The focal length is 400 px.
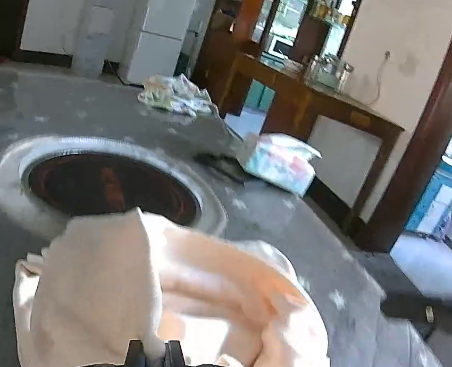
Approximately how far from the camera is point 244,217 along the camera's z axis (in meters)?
0.55

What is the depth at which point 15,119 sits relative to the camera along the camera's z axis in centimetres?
61.1

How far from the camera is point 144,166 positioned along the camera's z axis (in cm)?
59.9

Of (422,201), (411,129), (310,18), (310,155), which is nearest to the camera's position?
(310,155)

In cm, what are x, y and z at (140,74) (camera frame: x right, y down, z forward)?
(-84.7, -114.7, 395.7)

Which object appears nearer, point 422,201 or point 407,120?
point 407,120

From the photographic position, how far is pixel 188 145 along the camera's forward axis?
751 mm

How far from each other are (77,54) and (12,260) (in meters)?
4.13

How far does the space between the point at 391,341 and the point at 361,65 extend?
7.869 feet

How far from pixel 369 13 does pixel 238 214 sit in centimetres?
244.3

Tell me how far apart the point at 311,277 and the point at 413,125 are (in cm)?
196.2

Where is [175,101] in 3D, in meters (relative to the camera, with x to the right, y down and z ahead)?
(-0.117, -0.202, 0.947)

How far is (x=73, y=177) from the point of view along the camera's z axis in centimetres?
49.4

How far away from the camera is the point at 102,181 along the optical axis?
51.1cm

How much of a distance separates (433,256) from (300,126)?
1829 millimetres

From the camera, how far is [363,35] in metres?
2.47

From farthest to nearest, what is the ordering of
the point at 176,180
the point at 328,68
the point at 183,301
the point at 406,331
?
the point at 328,68, the point at 176,180, the point at 406,331, the point at 183,301

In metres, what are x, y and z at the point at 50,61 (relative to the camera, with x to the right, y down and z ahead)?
(-1.834, -1.411, 3.907)

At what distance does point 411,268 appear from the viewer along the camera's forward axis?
2409mm

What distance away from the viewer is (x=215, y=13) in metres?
4.35

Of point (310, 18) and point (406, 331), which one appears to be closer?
point (406, 331)

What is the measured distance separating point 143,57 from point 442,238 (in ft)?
10.98

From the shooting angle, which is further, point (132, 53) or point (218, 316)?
point (132, 53)
